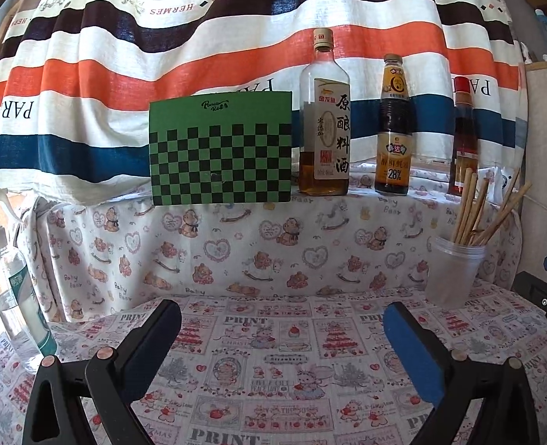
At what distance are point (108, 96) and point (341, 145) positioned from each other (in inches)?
14.55

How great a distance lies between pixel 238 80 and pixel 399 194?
32.9 cm

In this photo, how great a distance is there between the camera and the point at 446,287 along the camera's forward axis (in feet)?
0.894

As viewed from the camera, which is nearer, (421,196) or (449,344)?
(449,344)

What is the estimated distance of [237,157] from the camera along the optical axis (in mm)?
267

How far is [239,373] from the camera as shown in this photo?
7.80 inches

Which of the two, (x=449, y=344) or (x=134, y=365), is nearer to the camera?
(x=134, y=365)

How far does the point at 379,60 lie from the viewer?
0.315 metres

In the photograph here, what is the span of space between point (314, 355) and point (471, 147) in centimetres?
46.5

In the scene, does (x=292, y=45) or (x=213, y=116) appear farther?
(x=292, y=45)

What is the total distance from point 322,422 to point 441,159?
1.277 feet

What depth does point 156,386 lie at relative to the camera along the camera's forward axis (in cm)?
16.8

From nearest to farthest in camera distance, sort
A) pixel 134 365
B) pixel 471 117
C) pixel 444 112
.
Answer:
1. pixel 134 365
2. pixel 444 112
3. pixel 471 117

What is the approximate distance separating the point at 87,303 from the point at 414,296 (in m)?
0.578

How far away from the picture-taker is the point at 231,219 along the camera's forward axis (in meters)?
0.306

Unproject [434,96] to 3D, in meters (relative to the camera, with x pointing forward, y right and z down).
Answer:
(0.278, 0.252, -0.204)

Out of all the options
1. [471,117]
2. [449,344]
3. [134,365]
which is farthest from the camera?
[471,117]

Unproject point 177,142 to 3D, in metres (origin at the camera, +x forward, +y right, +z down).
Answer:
(0.257, -0.114, -0.095)

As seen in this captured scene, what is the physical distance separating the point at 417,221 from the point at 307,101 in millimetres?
242

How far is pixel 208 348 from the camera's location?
0.232m

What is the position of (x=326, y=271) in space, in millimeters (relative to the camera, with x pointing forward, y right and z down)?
(330, 76, 69)

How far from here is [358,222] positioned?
12.55 inches

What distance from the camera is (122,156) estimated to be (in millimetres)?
302
